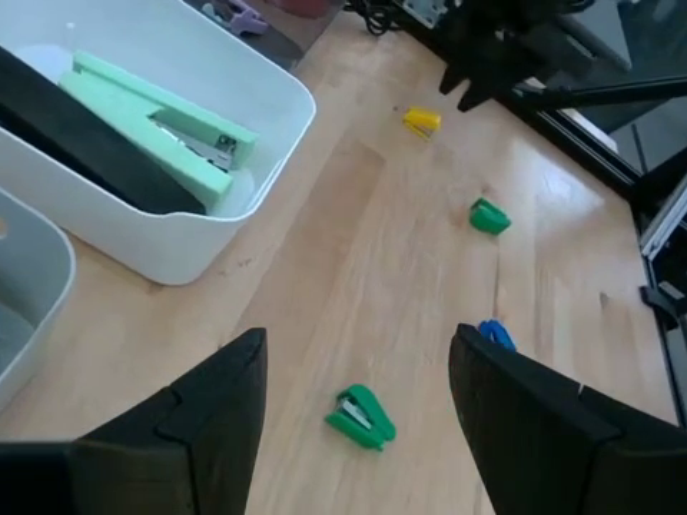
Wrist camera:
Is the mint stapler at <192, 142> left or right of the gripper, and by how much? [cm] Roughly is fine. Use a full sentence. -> In the left-right direction, the mint stapler at <192, 142> is displaced from the claw by 9 cm to the left.
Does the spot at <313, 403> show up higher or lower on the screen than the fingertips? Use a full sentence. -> The spot at <313, 403> is lower in the photo.
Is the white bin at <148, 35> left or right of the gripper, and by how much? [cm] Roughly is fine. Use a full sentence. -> In the left-right direction, the white bin at <148, 35> is displaced from the claw by 12 cm to the left.
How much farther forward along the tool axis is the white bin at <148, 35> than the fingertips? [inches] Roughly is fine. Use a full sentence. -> Only counting the approach direction, the white bin at <148, 35> is forward of the fingertip plane by 9 in.
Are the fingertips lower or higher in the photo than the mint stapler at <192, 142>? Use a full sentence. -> The fingertips are lower in the photo.
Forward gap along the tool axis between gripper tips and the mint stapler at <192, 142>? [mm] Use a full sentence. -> For the fingertips to be even with the mint stapler at <192, 142>, the arm must advance 218 mm.
